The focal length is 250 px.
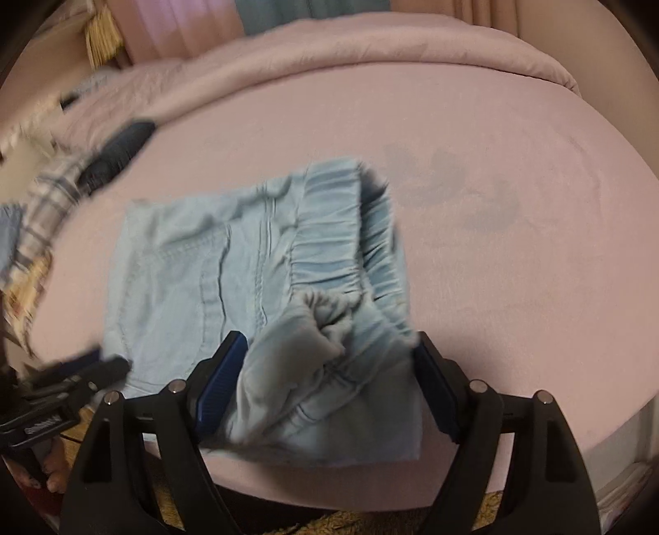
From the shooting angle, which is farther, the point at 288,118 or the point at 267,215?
the point at 288,118

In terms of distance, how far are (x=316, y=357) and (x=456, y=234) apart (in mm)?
125

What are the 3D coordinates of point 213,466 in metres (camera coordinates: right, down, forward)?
(-0.070, 0.119, 0.105)

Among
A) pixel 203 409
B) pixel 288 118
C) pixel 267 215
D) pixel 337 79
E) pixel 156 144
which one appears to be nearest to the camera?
pixel 203 409

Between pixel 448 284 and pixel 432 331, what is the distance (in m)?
0.03

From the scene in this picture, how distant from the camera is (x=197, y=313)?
0.15 meters

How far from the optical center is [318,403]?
9.3 cm

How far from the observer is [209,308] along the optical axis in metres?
0.15

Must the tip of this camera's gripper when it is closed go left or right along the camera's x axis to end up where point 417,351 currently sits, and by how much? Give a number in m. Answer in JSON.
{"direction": "right", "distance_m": 0.036}

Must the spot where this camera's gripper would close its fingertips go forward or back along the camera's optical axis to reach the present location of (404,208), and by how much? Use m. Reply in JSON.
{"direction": "forward", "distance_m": 0.046}

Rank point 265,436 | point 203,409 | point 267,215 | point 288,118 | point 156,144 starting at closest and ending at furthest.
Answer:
point 203,409, point 265,436, point 267,215, point 288,118, point 156,144

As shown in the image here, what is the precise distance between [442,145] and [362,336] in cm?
20.4

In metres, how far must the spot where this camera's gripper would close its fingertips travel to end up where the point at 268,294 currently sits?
0.04

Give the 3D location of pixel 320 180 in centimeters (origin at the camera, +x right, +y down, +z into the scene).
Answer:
(-0.6, -5.3, 14.3)

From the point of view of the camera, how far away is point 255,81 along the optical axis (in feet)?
1.55

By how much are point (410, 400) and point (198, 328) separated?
0.432ft

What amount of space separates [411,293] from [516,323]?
6.8 cm

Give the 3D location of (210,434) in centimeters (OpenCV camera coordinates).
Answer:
(-3.9, 5.4, 6.3)

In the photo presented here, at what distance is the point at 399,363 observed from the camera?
0.10 meters

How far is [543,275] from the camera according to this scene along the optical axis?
0.12m

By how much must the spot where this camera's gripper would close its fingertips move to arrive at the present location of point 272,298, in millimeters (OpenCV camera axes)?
(-33, -20, 10)

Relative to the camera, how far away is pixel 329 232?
0.420 feet

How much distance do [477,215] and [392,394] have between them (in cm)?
13.6

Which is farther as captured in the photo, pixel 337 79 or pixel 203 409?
pixel 337 79

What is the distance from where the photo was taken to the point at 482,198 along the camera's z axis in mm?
164

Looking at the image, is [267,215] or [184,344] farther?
[267,215]

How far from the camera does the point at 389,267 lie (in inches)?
5.19
